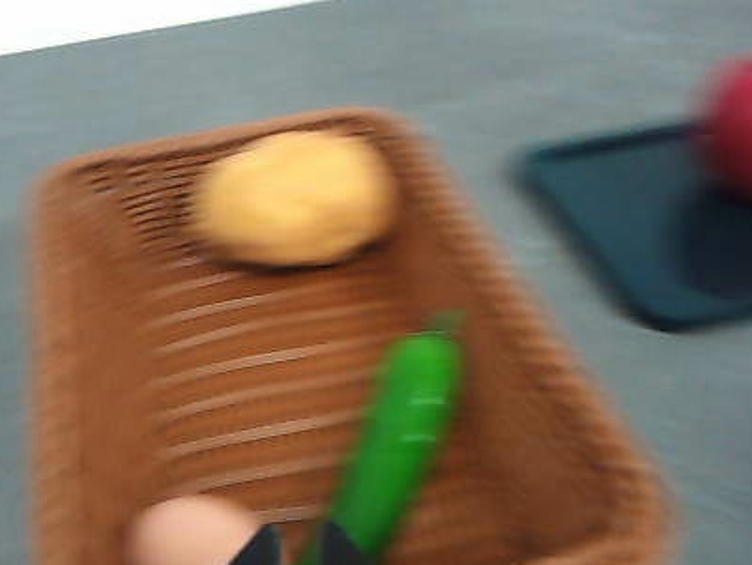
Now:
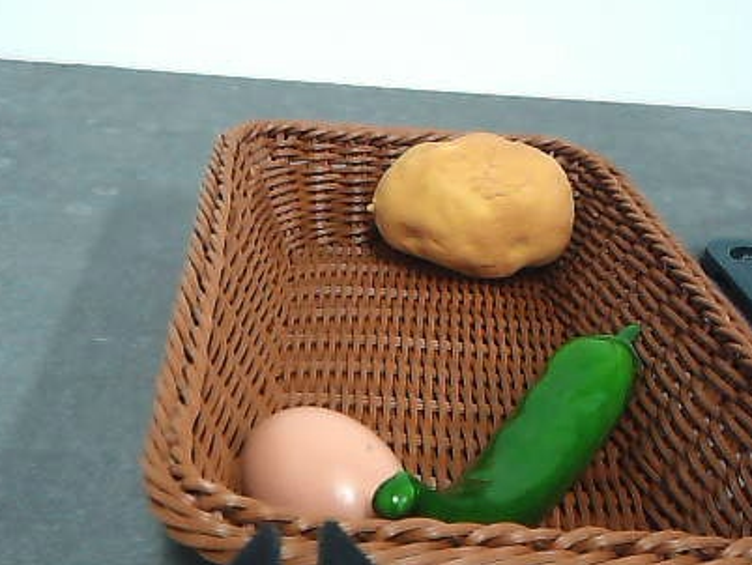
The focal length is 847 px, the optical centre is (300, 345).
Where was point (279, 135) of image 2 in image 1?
[90, 170]
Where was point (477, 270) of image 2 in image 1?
[311, 262]
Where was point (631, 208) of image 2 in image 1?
[433, 186]
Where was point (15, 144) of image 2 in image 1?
out of view
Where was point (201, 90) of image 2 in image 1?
[15, 76]
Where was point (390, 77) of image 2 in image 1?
[202, 10]
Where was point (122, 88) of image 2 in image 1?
out of view
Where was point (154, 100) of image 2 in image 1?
out of view
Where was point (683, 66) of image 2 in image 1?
out of view
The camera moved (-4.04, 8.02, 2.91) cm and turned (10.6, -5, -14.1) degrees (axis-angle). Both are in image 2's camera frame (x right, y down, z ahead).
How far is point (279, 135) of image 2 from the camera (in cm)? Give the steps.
In image 1: (90, 170)
Lens distortion: small
With the camera's turn undone = (90, 170) rotated by (-10.6, 5, 14.1) degrees = (199, 294)
Shift in y = 294 − 135 = 159 px
Pixels from centre = 294 − 345 = -51 px
Depth = (focal length × move down − pixels from centre × move ahead) / shift = (847 × 8.02 − (-51) × 2.91) / 159 = (6792.94 − (-148.41)) / 159 = 6941.35 / 159 = 43.7 cm
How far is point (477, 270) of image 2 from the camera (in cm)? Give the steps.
In image 1: (311, 262)
Lens distortion: small
With the camera's turn undone = (311, 262) rotated by (-10.6, 5, 14.1) degrees = (385, 432)
Shift in y = 432 − 270 = 162 px
Pixels from centre = 432 − 345 = 87 px
Depth = (focal length × move down − pixels from centre × move ahead) / shift = (847 × 8.02 − 87 × 2.91) / 162 = (6792.94 − 253.17) / 162 = 6539.77 / 162 = 40.4 cm
